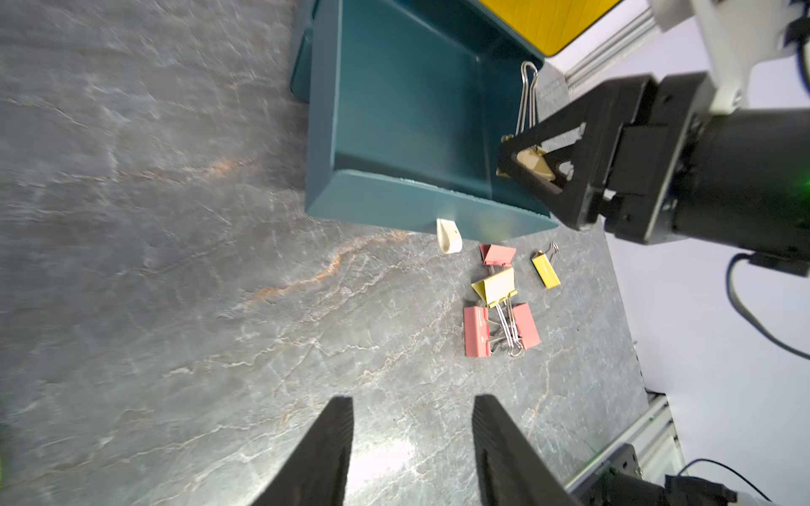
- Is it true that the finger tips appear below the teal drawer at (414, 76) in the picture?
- Yes.
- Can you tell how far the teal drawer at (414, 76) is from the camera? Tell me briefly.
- Looks like 25.9 cm.
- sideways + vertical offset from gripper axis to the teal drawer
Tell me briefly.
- About 0.6 cm to the right and 10.2 cm up.
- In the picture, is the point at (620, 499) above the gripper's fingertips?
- No.
